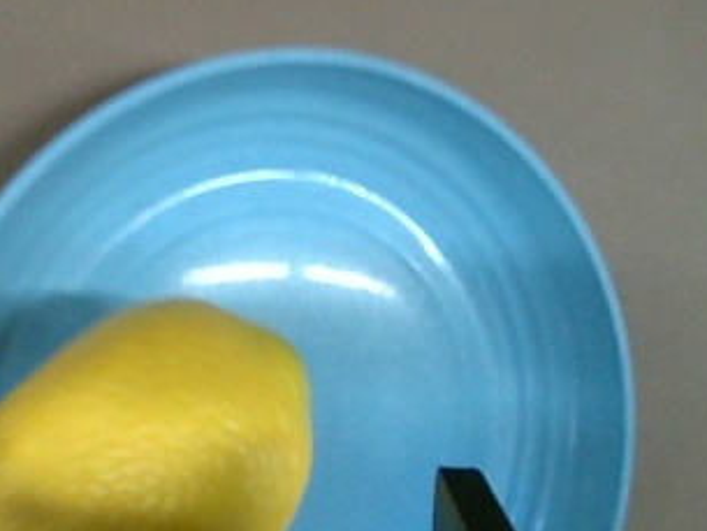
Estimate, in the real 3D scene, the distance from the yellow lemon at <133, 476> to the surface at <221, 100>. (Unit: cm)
roughly 9.2 centimetres
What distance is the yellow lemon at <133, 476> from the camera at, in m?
0.170 metres.
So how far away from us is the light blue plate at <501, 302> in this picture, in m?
It's about 0.268 metres away.
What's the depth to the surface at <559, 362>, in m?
Close to 0.272 metres.
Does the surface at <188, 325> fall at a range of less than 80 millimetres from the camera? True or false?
False
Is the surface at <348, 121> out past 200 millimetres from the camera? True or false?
True
